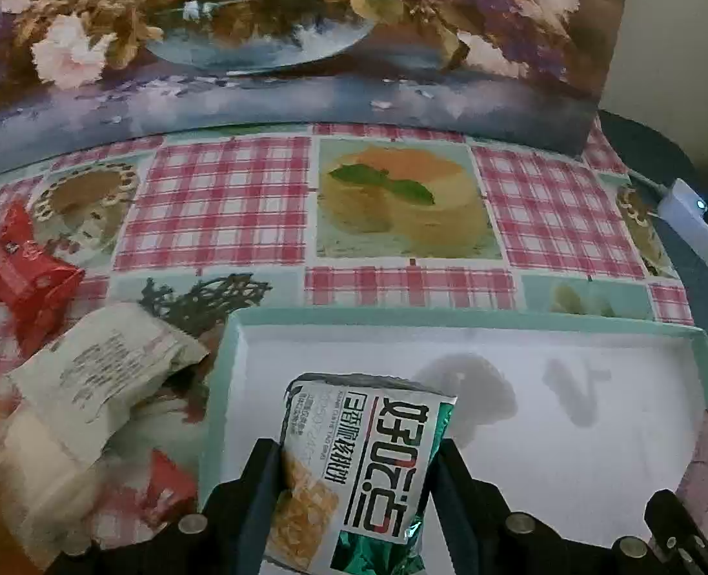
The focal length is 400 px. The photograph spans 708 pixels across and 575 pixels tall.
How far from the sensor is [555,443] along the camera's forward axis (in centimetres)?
17.4

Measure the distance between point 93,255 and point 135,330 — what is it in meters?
0.09

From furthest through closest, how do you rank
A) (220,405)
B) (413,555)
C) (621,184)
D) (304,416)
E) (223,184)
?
(621,184)
(223,184)
(220,405)
(304,416)
(413,555)

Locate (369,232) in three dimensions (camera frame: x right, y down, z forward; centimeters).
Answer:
(0.9, -3.4, 24.0)

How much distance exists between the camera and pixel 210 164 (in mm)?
268

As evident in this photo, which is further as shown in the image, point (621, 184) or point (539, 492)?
point (621, 184)

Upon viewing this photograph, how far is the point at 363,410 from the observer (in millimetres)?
101

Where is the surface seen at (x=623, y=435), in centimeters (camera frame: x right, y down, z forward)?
(15.5, 7.8, 17.7)

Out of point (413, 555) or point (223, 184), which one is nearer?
point (413, 555)

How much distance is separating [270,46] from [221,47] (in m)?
0.04

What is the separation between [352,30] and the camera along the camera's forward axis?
24.5cm

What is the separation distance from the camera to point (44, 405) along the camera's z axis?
13.2 centimetres

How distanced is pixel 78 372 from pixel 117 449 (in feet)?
0.16

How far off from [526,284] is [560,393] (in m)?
0.07

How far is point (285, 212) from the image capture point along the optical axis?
245mm

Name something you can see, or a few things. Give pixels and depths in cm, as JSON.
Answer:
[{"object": "flower painting", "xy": [282, 15], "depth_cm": 23.3}, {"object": "red crinkly wrapper", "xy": [24, 282], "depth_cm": 16.6}]

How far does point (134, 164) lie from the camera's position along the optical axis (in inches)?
10.63

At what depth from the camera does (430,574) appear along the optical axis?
0.14 metres
